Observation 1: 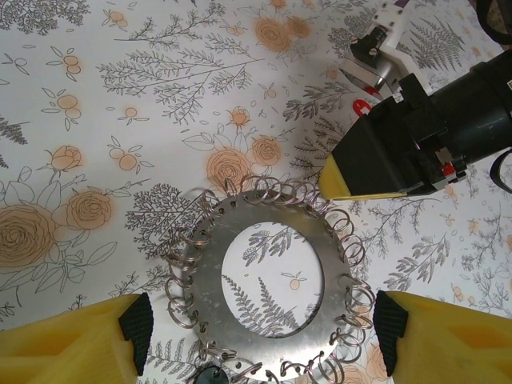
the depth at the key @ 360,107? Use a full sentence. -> The estimated depth of the key @ 360,107 from the camera is 346 mm.
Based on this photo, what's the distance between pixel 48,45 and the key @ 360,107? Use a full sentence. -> Pixel 48,45 and the key @ 360,107 sit about 295 mm from each other.
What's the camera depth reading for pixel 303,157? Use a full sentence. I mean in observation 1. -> The camera's distance to pixel 303,157 comes out to 291 mm.
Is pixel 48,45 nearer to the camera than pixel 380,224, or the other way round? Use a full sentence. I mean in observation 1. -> Of pixel 380,224 and pixel 48,45, the lower depth value goes to pixel 48,45.
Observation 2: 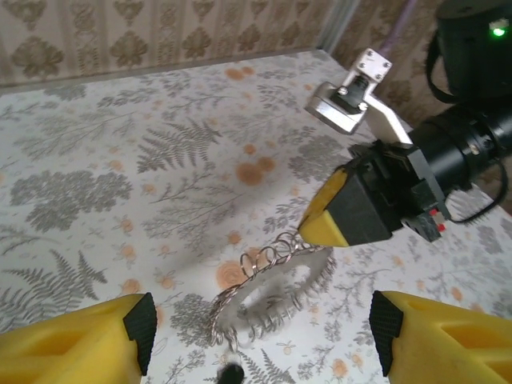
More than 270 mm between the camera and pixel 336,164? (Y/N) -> Y.
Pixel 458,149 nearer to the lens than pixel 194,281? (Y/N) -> Y.
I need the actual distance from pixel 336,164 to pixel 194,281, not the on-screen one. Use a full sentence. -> A string stretched from pixel 336,164 to pixel 194,281 would measure 345 mm.
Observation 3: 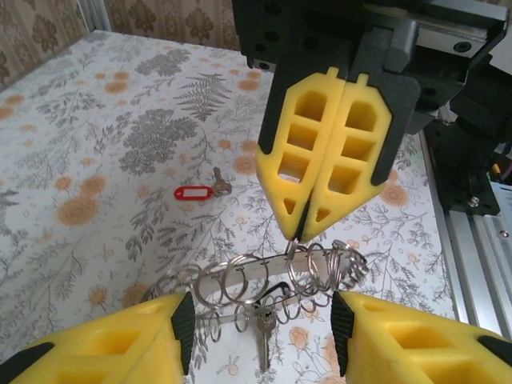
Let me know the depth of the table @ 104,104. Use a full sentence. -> Looking through the camera, the table @ 104,104 is about 519 mm away.
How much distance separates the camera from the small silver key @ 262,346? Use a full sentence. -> From the lens, the small silver key @ 262,346 is about 279 mm away.
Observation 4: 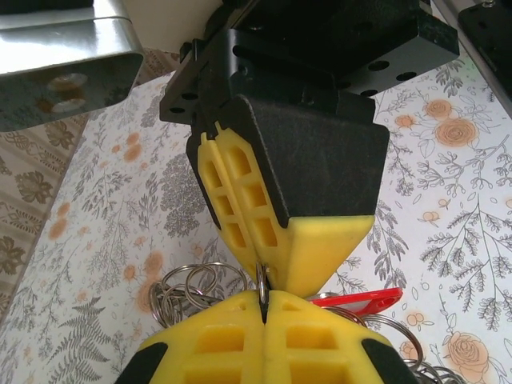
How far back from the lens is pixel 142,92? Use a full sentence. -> Pixel 142,92 is at a depth of 668 mm.
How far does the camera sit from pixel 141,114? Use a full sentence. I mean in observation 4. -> The z-distance from the camera to pixel 141,114 is 624 mm.
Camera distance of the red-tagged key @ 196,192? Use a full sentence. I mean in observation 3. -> Relative to the camera, the red-tagged key @ 196,192 sits at a depth of 398 mm.
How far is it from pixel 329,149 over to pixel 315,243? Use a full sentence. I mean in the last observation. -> Between pixel 329,149 and pixel 315,243, the distance is 29 mm.
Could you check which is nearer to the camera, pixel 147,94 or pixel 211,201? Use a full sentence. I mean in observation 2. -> Depth-wise, of pixel 147,94 and pixel 211,201, the nearer is pixel 211,201.
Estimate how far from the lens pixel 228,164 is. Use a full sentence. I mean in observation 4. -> The camera's distance to pixel 228,164 comes out to 101 mm.
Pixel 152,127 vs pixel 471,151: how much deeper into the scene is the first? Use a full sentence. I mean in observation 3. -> Along the optical axis, pixel 152,127 is offset behind pixel 471,151 by 63 mm.
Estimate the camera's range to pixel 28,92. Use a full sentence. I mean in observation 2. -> In camera coordinates, pixel 28,92 has a depth of 453 mm.
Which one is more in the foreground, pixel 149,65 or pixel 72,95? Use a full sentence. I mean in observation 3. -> Between pixel 149,65 and pixel 72,95, the one closer to the camera is pixel 72,95.
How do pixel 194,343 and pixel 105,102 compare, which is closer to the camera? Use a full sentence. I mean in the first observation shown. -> Of pixel 194,343 and pixel 105,102, the one in front from the camera's view is pixel 194,343.
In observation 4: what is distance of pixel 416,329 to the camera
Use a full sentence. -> Along the camera's viewing axis, pixel 416,329 is 260 mm out.
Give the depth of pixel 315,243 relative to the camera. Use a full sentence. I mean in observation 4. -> Pixel 315,243 appears at a camera distance of 91 mm.
